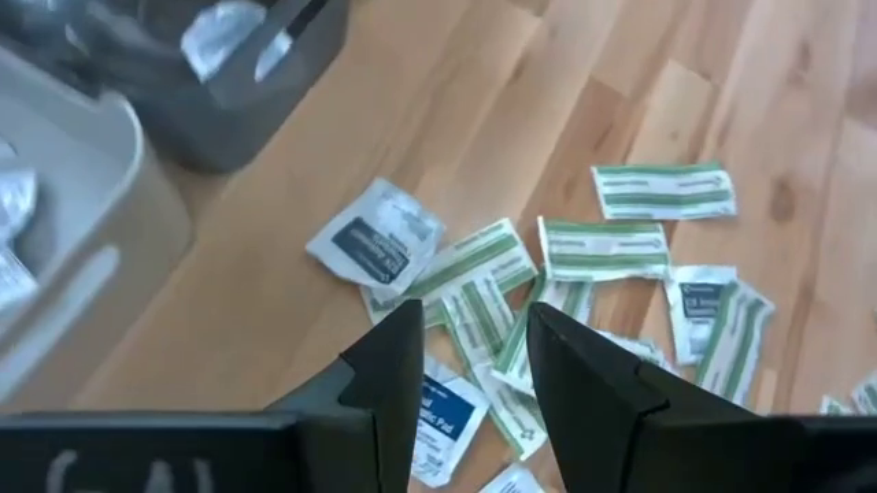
Which direction, left or right, should a viewer glance to move from the white packet at pixel column 376, row 244 over to the narrow green-and-white strip packet at pixel column 726, row 370 in this picture?
[A] right
[B] left
Answer: A
Which way would a fan aimed from the white packet at pixel column 376, row 244 at the narrow green-and-white strip packet at pixel column 726, row 370 push the air, left or right as seen by the camera?
[A] right
[B] left
Answer: A
